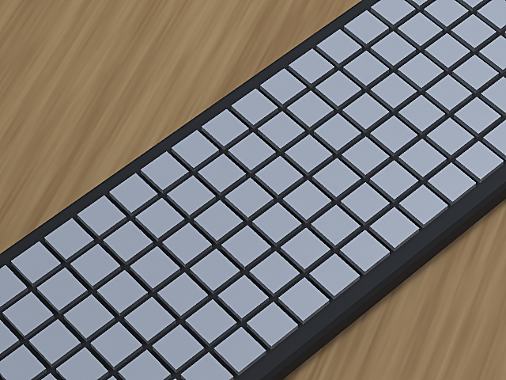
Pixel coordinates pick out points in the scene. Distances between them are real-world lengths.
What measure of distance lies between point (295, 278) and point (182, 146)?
3.53 inches

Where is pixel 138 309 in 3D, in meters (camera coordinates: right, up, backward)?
(-0.050, -0.052, -0.688)

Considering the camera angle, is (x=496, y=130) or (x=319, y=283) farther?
(x=496, y=130)

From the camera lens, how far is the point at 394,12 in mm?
790

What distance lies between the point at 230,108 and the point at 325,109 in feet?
0.151

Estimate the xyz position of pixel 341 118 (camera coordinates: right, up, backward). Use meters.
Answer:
(0.042, 0.034, -0.751)

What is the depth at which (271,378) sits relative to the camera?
2.214 ft

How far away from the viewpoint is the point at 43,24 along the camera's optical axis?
80.7 cm

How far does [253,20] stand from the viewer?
810mm

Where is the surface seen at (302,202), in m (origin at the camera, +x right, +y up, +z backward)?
(0.023, -0.006, -0.722)

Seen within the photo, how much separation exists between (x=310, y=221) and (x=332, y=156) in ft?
0.125

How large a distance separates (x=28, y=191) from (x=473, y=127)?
0.705 ft

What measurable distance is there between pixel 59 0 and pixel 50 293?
19.1 cm

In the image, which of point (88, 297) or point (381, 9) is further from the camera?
point (381, 9)

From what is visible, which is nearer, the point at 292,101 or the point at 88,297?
the point at 88,297

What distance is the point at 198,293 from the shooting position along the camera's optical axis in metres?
0.693

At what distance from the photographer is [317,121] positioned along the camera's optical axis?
749 mm

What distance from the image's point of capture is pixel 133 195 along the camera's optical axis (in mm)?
724

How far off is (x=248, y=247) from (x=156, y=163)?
64mm

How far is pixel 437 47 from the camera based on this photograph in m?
0.777

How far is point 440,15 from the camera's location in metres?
0.789
